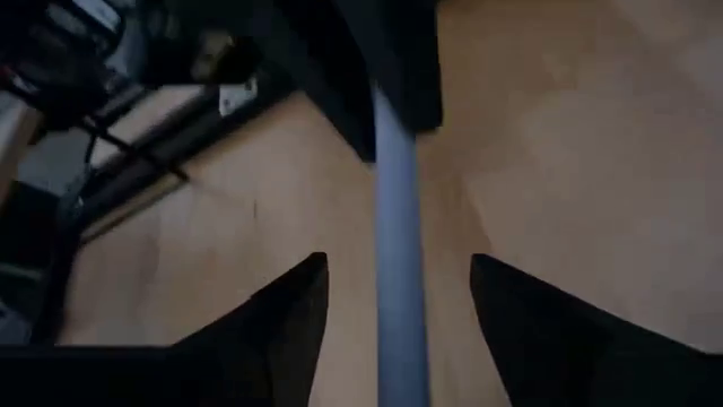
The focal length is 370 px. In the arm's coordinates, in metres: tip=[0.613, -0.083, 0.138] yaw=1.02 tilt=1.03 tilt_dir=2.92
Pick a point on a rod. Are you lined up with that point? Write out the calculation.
Rod: at (394, 226)
Going straight down, the gripper lands at: (489, 349)
Offset right in the picture ~ 0.009 m (measured in the arm's xy plane; from this camera angle, the point appears left of the landing spot)
Offset up in the picture ~ 0.000 m
Picture right, in the arm's axes = (cos(yaw), sin(yaw)) = (cos(1.02), sin(1.02)) = (0.523, 0.852)
Picture up, in the arm's axes = (-sin(yaw), cos(yaw)) = (-0.852, 0.523)
Move = offset right * picture right + offset up * picture up = 0.009 * (0.523, 0.852) + 0.000 * (-0.852, 0.523) = (0.005, 0.008) m
Goal = tip + move = (0.613, -0.083) + (0.005, 0.008) = (0.618, -0.075) m
Length of the move = sqrt(0.005**2 + 0.008**2) = 0.009 m
Lined up (within 0.02 m)? 0.009 < 0.02, so yes
